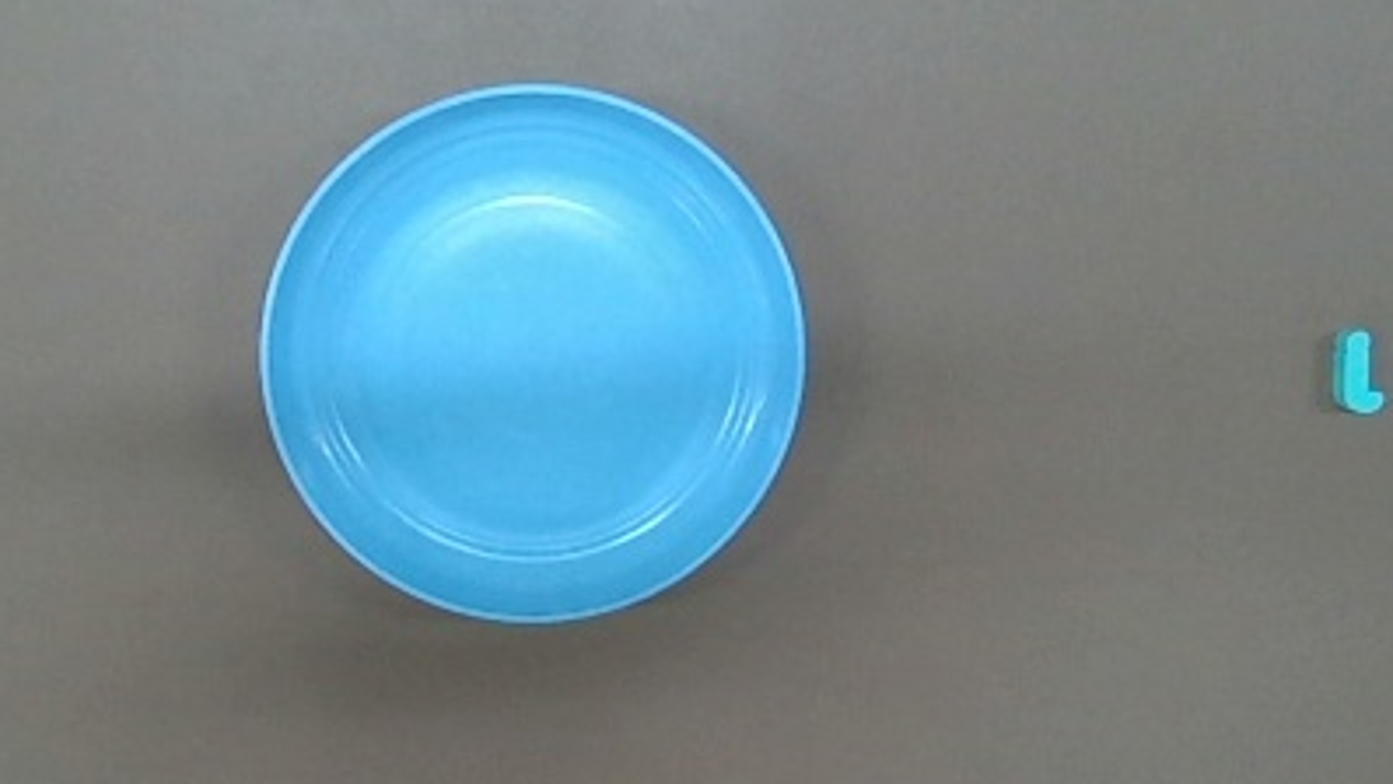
The blue plate located at (537, 323) has a width of 7.7 inches.
